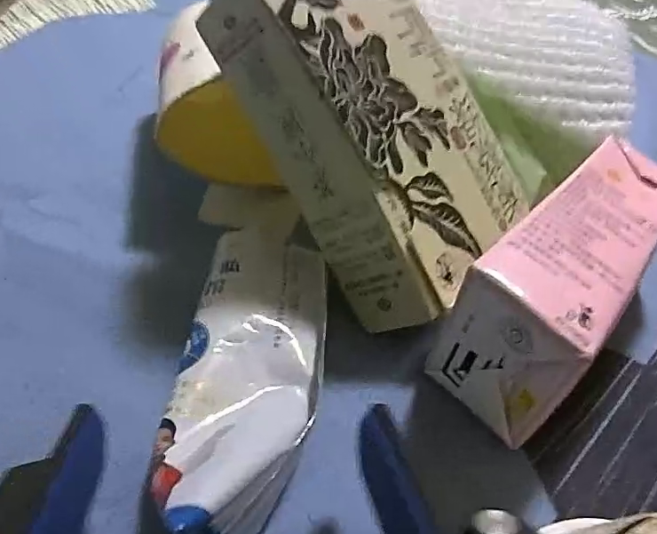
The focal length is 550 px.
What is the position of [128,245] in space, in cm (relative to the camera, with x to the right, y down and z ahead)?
(-7.4, -0.8, 19.2)

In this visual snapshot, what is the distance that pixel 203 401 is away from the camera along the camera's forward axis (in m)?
0.125

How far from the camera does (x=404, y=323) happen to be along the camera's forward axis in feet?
0.552

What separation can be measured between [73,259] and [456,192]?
13.7 cm

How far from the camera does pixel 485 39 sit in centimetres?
20.5

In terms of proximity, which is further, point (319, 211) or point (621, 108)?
point (621, 108)

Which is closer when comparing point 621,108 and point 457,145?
point 457,145

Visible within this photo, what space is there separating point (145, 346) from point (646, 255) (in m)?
0.161

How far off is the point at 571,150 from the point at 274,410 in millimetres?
160

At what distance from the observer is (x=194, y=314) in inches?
6.88

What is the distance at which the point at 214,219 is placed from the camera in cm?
20.6

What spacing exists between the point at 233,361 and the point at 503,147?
0.443ft

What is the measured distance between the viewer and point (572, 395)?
0.170 meters

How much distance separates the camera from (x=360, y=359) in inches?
6.73

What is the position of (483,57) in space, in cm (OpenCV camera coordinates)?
(6.5, -8.3, 20.2)

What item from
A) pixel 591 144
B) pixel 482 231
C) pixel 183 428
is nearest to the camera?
pixel 183 428

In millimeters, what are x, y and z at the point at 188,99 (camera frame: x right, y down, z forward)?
(-47, -58, 179)

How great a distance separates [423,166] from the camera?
169 mm

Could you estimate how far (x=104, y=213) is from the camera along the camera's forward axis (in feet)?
0.665

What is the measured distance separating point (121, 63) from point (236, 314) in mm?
218

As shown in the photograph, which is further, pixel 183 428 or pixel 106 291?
pixel 106 291

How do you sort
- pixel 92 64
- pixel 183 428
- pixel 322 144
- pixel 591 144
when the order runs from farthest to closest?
pixel 92 64, pixel 591 144, pixel 322 144, pixel 183 428

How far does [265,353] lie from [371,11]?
0.379ft
